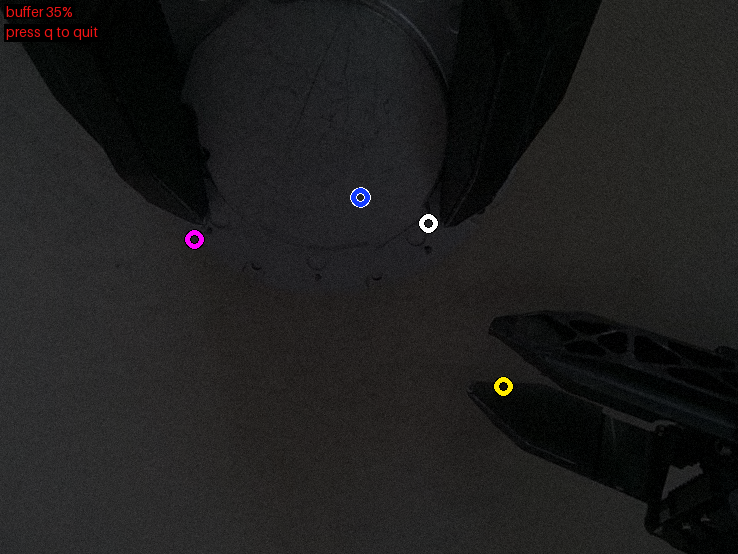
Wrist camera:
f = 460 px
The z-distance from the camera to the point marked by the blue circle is 10.2 centimeters.
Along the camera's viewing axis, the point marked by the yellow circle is 16.5 centimeters out.
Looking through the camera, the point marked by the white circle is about 10.9 centimeters away.
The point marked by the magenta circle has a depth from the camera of 13.0 centimeters.
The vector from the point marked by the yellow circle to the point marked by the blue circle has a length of 9.8 centimeters.
